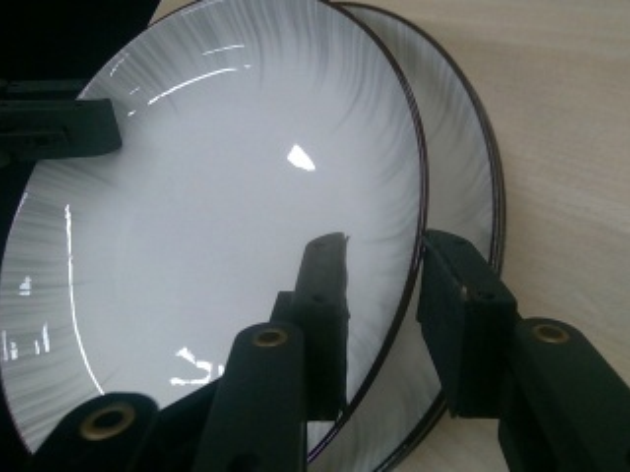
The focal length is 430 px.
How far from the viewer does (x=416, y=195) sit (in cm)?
12.8

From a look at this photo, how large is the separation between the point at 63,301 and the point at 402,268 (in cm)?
16.7

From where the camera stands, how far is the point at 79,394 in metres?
0.188

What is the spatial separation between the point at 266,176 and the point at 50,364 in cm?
12.6

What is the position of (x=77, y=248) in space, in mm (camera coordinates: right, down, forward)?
(-114, 6, 214)

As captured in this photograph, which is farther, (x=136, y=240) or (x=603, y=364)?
(x=136, y=240)

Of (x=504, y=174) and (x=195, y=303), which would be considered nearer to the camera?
(x=504, y=174)

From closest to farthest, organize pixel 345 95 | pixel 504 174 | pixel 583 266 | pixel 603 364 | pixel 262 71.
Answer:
pixel 603 364, pixel 583 266, pixel 504 174, pixel 345 95, pixel 262 71

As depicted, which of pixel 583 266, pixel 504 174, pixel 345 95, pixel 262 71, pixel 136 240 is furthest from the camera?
pixel 136 240

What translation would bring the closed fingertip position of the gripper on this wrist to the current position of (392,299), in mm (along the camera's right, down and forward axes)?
(6, 12, 14)

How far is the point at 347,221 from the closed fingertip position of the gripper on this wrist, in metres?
0.050

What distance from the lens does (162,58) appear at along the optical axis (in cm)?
19.3

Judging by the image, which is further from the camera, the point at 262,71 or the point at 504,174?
the point at 262,71

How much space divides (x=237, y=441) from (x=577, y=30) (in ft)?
0.538

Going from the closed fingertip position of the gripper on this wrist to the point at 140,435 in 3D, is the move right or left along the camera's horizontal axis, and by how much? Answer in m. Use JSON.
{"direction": "left", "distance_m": 0.039}

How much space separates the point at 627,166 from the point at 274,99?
13.3cm

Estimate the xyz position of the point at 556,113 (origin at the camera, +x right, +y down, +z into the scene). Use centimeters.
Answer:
(8.1, -4.1, 13.7)

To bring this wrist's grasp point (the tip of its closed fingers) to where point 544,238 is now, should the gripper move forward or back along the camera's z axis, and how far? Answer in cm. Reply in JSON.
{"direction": "forward", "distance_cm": 1.8}

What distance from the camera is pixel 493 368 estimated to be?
0.071 m

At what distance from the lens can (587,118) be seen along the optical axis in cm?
13.1

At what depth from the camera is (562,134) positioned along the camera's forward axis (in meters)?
0.134

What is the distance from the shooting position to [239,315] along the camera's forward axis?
17.8 cm

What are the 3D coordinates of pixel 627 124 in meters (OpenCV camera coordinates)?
(0.096, -0.034, 0.124)

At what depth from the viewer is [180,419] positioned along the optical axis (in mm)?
63

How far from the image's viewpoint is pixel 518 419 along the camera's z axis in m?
0.063

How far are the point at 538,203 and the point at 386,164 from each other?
51 millimetres

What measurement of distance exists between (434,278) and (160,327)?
14.5 cm
